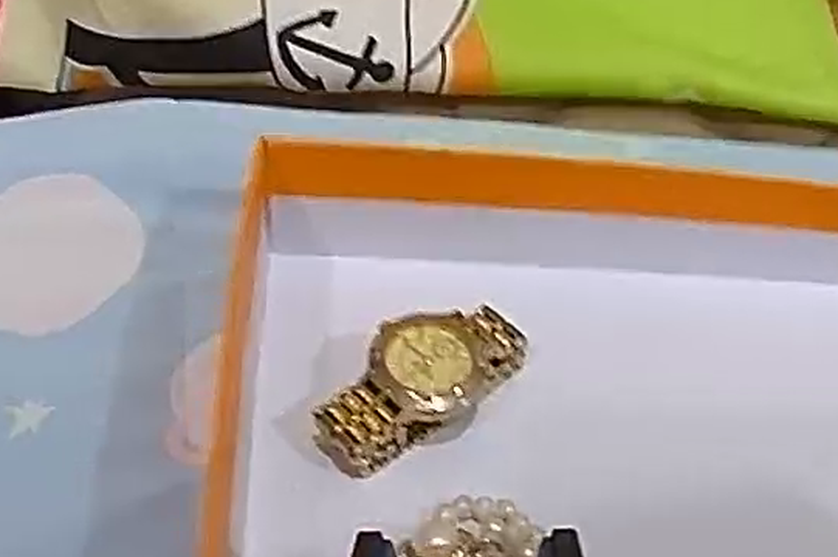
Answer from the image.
Does the small gold watch measure less than 4 cm from side to side? Yes or no?
Answer: yes
I'm curious how long the small gold watch is.
Answer: 4.4 cm
What's the distance to the small gold watch from the camera position?
Answer: 18.0 cm
